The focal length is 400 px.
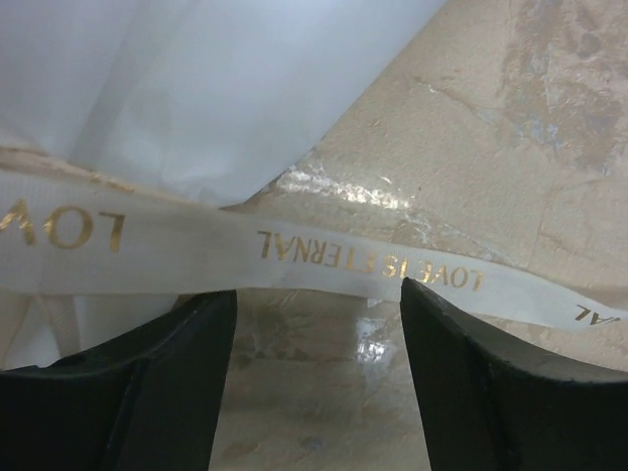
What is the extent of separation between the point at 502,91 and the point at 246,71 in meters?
0.122

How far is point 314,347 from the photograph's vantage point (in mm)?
168

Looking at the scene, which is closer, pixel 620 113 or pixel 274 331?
pixel 274 331

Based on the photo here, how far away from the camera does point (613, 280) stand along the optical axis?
7.94 inches

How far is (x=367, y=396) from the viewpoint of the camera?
174 millimetres

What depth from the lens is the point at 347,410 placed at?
0.564 feet

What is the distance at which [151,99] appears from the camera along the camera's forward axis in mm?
133

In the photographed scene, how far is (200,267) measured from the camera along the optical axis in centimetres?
12.4

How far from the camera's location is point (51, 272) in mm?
99

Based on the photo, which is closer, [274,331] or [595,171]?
[274,331]

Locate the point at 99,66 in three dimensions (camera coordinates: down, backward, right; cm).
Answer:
(-5.3, -12.6, -6.8)

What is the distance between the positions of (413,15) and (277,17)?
0.067 m

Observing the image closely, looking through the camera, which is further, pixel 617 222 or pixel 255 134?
pixel 617 222

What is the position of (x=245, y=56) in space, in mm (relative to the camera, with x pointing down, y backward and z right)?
(-63, -141, -24)

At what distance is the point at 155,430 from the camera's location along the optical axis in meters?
0.077

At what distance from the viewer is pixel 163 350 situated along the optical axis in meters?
0.083

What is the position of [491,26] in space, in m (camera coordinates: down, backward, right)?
(-0.098, -0.184, 0.084)

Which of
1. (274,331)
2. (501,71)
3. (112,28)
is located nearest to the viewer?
(112,28)

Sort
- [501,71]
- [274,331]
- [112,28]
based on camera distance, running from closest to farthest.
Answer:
[112,28] → [274,331] → [501,71]

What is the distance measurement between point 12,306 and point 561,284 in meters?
0.229

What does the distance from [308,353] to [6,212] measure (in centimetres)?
11.6

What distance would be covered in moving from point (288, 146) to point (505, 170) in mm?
106

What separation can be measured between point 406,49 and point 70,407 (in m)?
0.178
